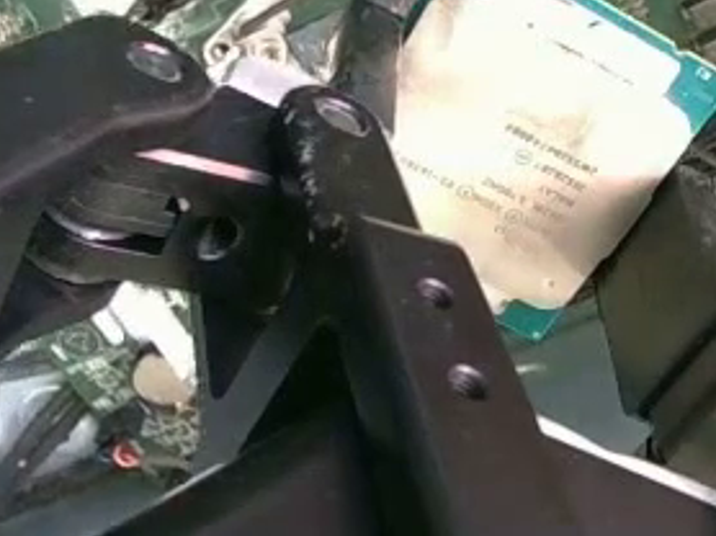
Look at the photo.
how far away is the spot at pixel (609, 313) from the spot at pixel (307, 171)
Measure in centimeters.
6.5

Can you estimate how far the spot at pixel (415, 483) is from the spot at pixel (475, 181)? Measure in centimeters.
8.2

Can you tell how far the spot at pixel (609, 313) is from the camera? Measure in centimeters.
15.0

